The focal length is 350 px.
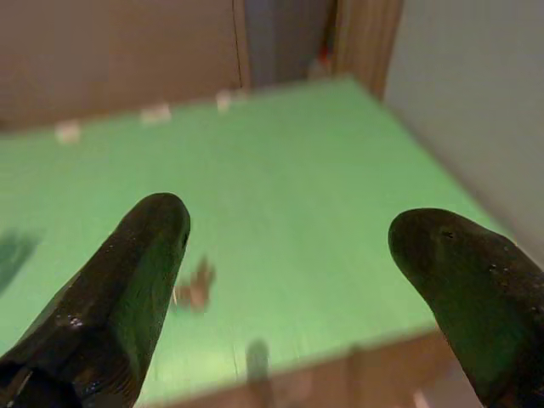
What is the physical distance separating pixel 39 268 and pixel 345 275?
315 mm

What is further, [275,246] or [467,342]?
[275,246]

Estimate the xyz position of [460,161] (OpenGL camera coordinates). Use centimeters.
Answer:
(22.5, 4.8, -41.2)

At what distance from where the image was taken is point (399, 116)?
52.2 cm

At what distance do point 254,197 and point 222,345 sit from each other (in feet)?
0.609

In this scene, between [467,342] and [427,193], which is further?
[427,193]

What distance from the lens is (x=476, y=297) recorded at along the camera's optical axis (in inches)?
2.74

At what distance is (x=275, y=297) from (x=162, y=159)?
28.7 cm

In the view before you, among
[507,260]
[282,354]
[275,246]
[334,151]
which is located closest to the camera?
[507,260]

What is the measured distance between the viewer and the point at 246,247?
35.9cm

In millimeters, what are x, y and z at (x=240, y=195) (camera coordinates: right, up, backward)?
(-39, 6, -426)

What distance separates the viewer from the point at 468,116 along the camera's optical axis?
38.8cm

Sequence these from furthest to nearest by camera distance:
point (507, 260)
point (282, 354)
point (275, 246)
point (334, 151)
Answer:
point (334, 151) → point (275, 246) → point (282, 354) → point (507, 260)

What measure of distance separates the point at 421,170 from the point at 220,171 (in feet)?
0.861

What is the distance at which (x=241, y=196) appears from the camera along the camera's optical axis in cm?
42.5

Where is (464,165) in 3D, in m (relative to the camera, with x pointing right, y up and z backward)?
(0.228, 0.042, -0.407)

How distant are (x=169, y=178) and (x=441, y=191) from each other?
1.133ft

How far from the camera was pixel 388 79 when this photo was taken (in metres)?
0.537

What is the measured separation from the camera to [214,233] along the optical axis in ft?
1.237

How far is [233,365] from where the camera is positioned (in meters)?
0.274

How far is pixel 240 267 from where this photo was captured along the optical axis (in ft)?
1.117

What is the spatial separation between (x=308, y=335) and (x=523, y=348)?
0.804 feet

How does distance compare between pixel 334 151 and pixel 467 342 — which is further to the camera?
pixel 334 151
